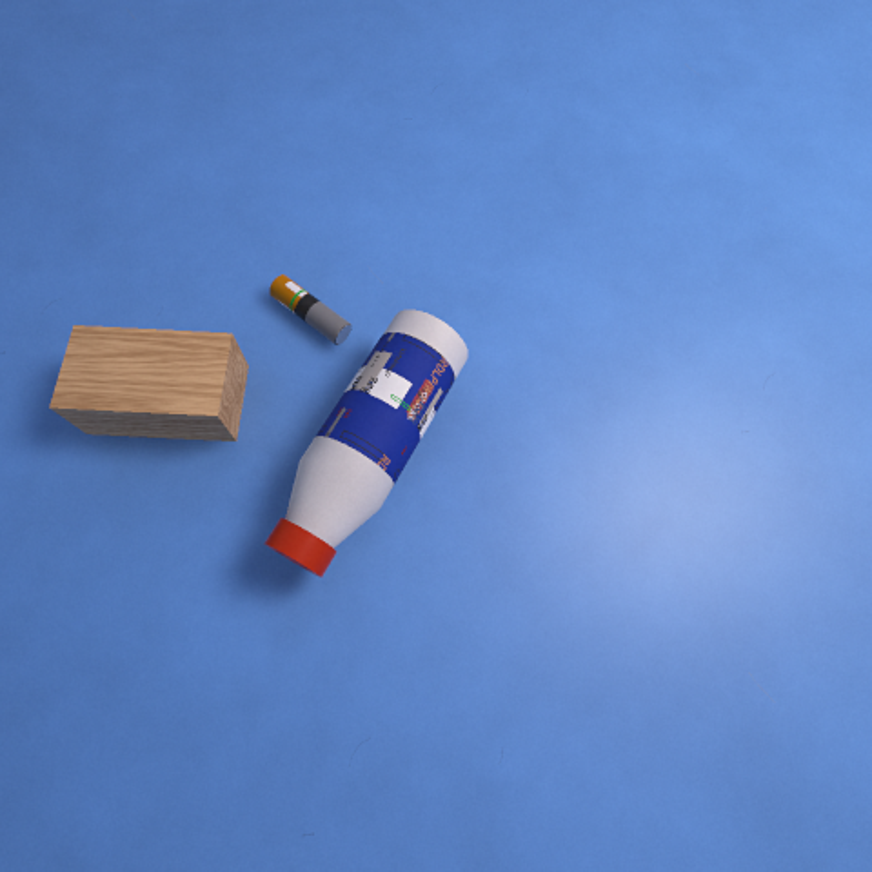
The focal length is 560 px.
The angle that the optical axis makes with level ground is 69 deg.
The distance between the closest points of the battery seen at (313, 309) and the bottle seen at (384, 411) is 2.5 cm.
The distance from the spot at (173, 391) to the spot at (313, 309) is 8.7 cm.
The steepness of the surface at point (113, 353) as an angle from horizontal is 0 deg.
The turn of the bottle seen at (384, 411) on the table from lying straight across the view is 62 deg.
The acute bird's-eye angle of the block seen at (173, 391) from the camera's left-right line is 1 deg.
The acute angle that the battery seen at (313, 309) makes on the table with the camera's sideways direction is 38 deg.
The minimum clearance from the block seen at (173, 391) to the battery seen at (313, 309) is 3.9 cm.
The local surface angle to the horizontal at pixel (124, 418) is 88 deg.
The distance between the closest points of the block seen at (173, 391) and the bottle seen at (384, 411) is 4.2 cm.
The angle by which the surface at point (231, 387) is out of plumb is 1 deg.
